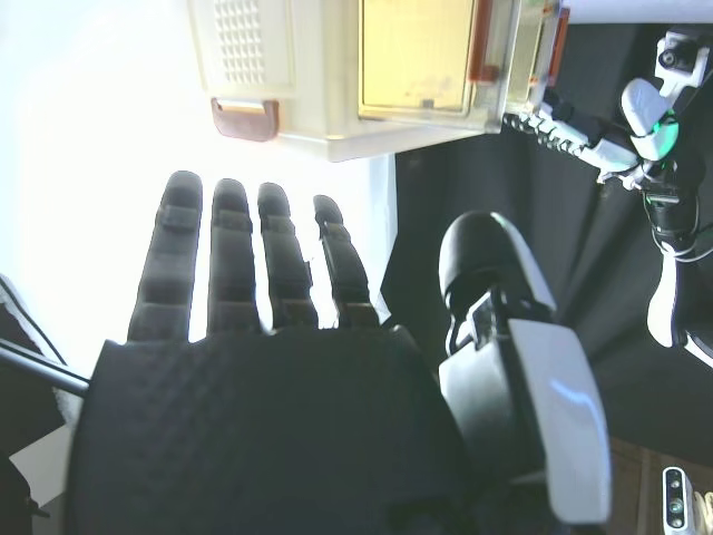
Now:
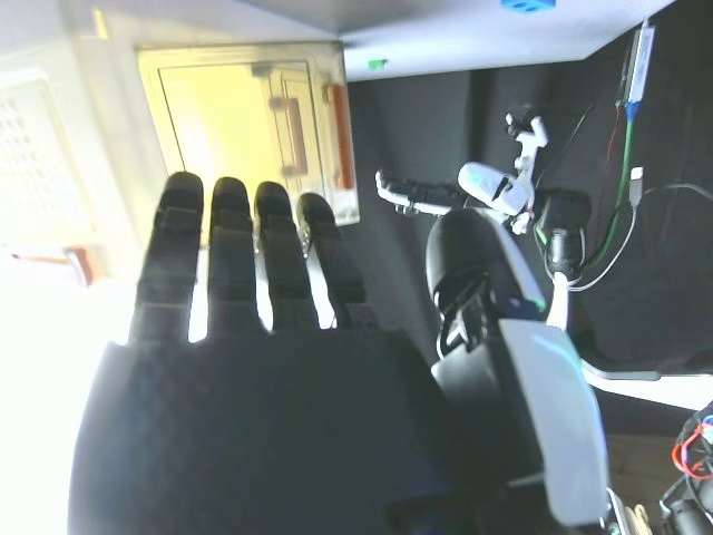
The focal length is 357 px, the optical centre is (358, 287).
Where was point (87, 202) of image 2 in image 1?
[293, 59]
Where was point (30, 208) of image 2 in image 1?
[244, 64]
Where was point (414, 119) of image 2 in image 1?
[559, 76]
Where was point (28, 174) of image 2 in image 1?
[251, 33]
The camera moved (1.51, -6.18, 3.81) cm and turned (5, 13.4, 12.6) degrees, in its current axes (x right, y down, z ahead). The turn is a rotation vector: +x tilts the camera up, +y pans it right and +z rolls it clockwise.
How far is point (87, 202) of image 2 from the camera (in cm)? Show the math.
In image 1: (293, 59)
Lens distortion: too large to triangulate
Depth by eye: about 16.4 cm
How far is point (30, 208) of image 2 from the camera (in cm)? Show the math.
In image 1: (244, 64)
Lens distortion: too large to triangulate
Depth by eye: about 17.5 cm
